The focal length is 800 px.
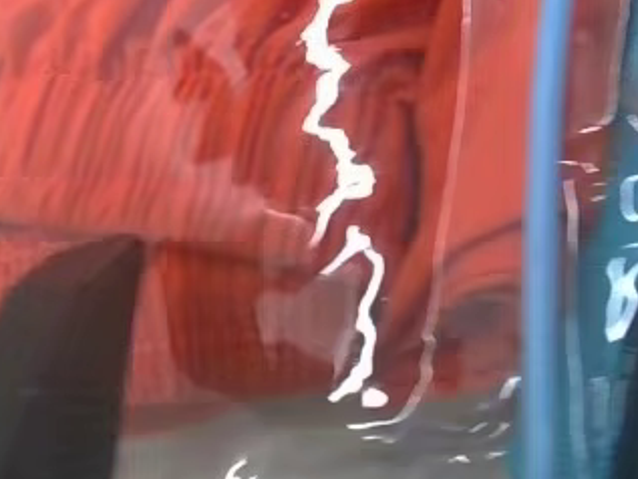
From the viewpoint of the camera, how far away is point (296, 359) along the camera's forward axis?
0.339ft

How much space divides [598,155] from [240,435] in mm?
60

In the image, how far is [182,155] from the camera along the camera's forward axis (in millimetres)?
104

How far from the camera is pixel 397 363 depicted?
9.9cm

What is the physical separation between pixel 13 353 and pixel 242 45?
2.07 inches

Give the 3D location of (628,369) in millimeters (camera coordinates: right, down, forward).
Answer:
(31, 13, 82)

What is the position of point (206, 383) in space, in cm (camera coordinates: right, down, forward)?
(-1.5, 1.9, 10.7)

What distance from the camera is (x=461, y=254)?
0.090 meters

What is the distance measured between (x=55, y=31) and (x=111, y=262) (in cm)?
4.6

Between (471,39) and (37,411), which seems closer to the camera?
(37,411)

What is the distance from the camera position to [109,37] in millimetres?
110

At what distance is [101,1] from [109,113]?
17 mm

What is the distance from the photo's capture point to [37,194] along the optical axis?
0.356ft

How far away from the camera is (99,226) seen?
0.104 meters

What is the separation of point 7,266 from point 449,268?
0.060 m

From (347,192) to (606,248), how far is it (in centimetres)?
3.1

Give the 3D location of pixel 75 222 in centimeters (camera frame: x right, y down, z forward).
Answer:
(-3.3, -0.2, 10.6)

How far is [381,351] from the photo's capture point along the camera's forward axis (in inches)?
3.91

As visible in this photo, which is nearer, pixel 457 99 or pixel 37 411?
pixel 37 411

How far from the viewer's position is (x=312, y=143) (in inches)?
3.94
